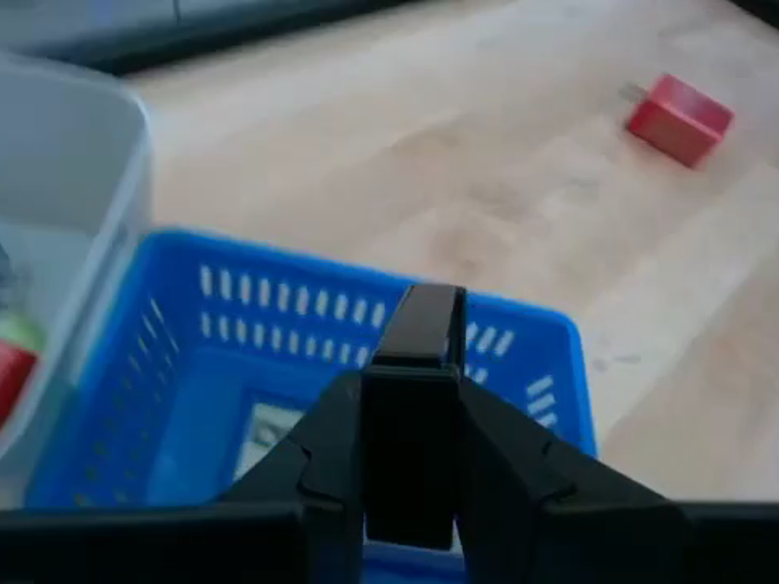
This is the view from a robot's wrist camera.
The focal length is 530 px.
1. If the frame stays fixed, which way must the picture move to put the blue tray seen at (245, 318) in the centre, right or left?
Right.
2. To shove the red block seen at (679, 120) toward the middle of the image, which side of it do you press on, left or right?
Right.
